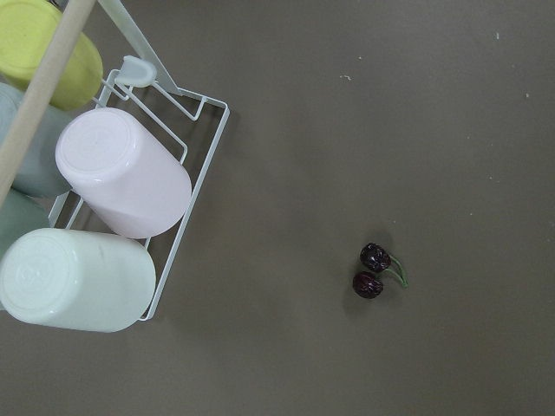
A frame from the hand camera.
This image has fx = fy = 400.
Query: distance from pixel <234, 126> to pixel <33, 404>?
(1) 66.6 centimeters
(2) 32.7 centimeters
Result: (2) 32.7 centimeters
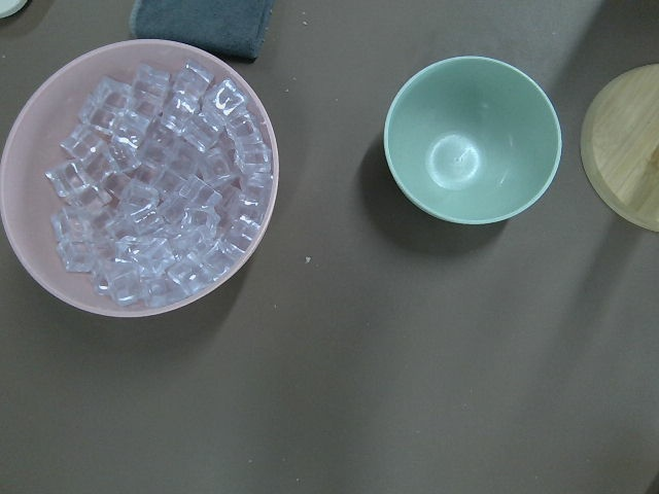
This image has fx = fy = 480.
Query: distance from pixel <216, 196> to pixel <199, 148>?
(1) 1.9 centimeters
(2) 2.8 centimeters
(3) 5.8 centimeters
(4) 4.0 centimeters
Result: (4) 4.0 centimeters
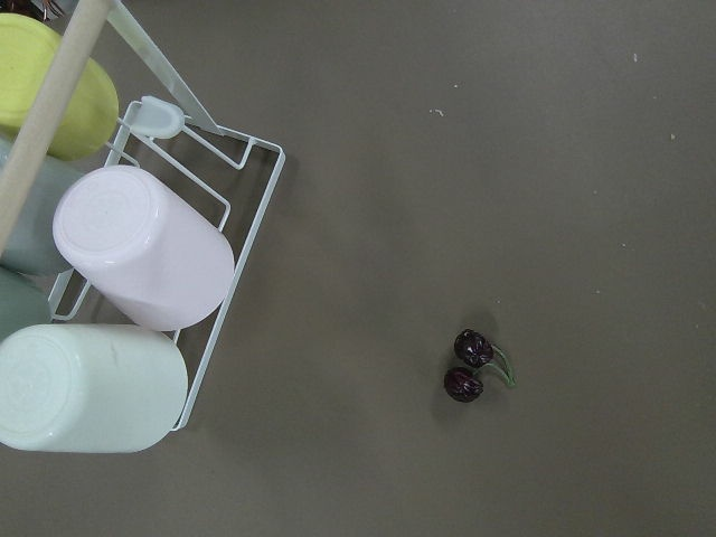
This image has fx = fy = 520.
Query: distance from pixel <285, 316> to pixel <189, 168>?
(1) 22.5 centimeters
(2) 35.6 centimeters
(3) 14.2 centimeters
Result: (3) 14.2 centimeters
